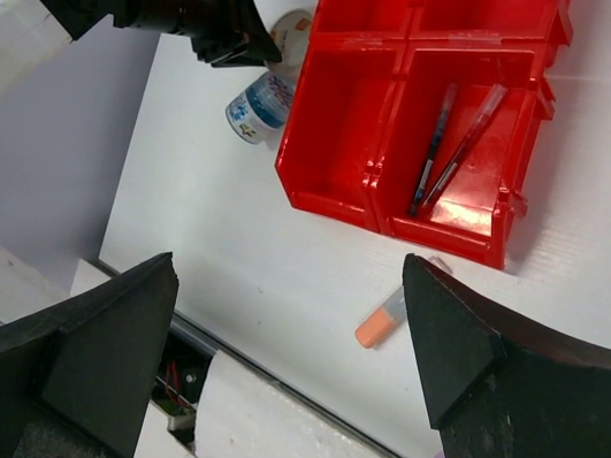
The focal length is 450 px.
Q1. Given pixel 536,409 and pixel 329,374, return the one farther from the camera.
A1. pixel 329,374

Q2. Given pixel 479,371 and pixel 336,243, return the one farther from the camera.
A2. pixel 336,243

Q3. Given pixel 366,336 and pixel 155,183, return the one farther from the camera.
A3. pixel 155,183

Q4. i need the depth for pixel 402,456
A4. ~446 millimeters

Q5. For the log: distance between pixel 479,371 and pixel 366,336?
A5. ~391 millimeters

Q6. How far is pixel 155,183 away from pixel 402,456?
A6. ~538 millimeters

